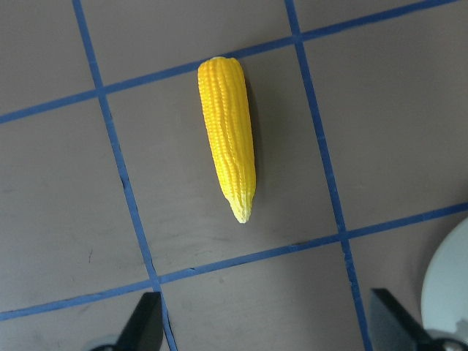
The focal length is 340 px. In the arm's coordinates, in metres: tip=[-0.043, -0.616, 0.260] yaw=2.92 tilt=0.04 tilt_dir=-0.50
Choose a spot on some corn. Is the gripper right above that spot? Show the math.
Corn: at (221, 83)
Going straight down, the gripper lands at: (254, 204)
Gap right in the picture ~ -0.035 m
Gap up in the picture ~ 0.137 m
Picture right, in the arm's axes = (cos(yaw), sin(yaw)) = (cos(2.92), sin(2.92)) = (-0.976, 0.220)
Picture up, in the arm's axes = (-sin(yaw), cos(yaw)) = (-0.220, -0.976)
Move = gap right * picture right + gap up * picture up = -0.035 * (-0.976, 0.220) + 0.137 * (-0.220, -0.976) = (0.004, -0.141) m
Goal = tip + move = (-0.043, -0.616) + (0.004, -0.141) = (-0.039, -0.757) m
Length of the move = sqrt(0.004**2 + (-0.141)**2) = 0.141 m
Lined up (within 0.02 m)? 0.141 >= 0.02, so no
